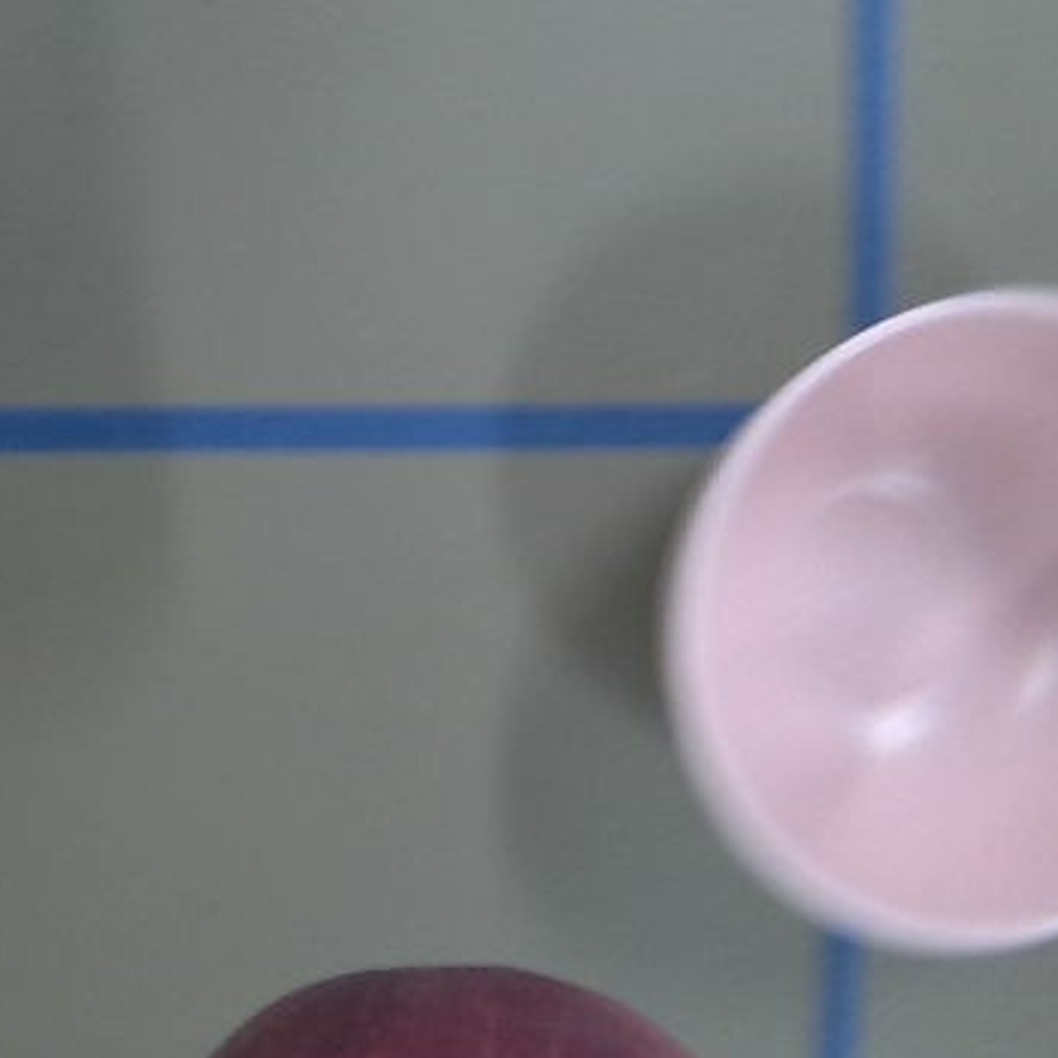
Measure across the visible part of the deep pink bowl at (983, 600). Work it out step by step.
Physical size ≈ 13.0 cm
Opposite edges: (983, 294), (983, 950)
Size in the image = 950 - 294 = 656 px
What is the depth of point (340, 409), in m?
0.314
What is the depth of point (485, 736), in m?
0.319
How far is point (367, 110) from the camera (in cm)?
31.2
